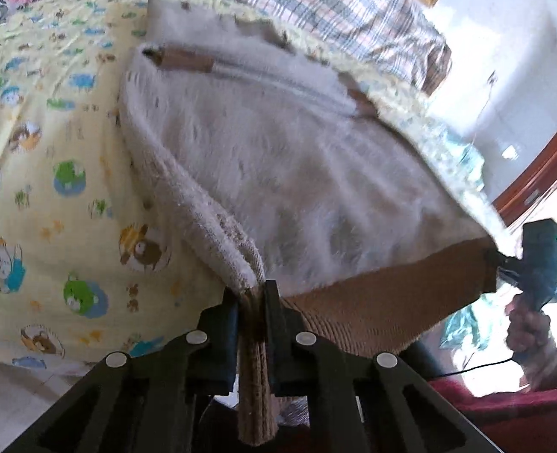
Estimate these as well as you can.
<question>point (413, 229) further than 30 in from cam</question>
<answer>No.</answer>
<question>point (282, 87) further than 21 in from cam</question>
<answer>No.</answer>
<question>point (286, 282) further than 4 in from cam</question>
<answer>Yes.</answer>
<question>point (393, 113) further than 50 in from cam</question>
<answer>No.</answer>
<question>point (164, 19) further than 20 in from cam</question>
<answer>No.</answer>
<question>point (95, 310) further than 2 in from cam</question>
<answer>Yes.</answer>
